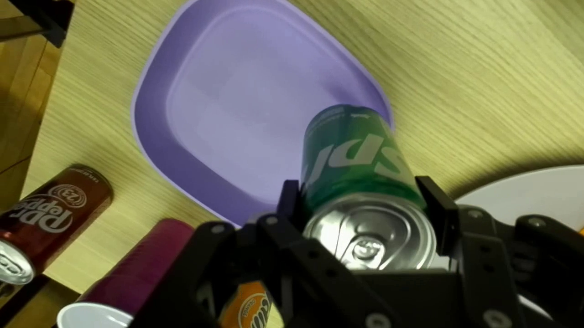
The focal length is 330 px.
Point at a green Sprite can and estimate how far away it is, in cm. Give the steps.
Position in the image: (363, 202)
Edges: (301, 191), (416, 184)
Apparent span = sqrt((416 - 301)^2 + (191 - 184)^2) = 115 px
Real span ≈ 4.8 cm
Distance = focal length * real span / apparent span = 330 * 4.8 / 115 = 13.8 cm
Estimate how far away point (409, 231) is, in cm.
13.0
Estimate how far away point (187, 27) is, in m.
0.24
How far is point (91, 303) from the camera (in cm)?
25.0
